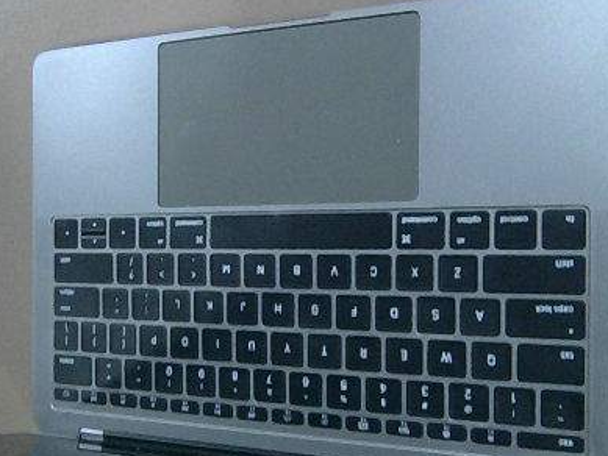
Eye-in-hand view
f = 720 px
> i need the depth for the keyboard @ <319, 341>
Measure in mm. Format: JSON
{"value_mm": 338}
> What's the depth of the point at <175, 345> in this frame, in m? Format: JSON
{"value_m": 0.367}
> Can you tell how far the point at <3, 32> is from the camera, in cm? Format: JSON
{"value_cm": 42.8}
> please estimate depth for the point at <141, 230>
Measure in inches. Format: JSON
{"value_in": 14.8}
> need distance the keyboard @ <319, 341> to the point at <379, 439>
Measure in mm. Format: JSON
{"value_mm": 52}
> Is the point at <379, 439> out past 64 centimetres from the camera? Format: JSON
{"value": false}
